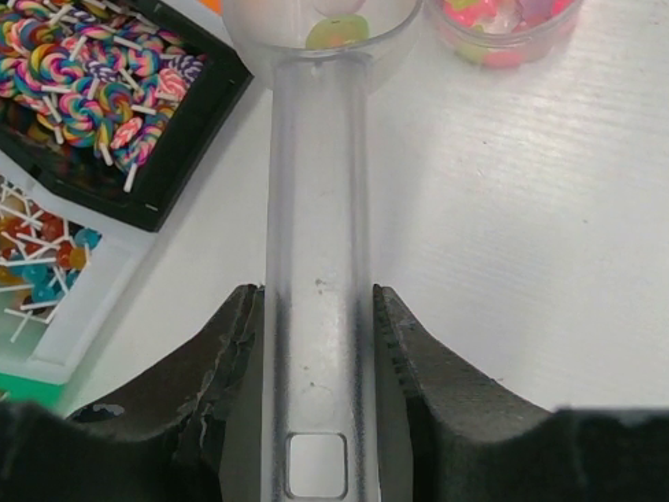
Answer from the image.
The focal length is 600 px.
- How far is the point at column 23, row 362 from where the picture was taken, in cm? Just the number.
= 37.9
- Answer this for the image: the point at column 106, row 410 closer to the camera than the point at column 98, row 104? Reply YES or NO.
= YES
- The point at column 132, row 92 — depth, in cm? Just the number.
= 38.6
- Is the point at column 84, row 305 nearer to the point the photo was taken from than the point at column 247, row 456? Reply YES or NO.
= NO
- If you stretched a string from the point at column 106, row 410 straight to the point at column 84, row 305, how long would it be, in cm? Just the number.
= 33.2
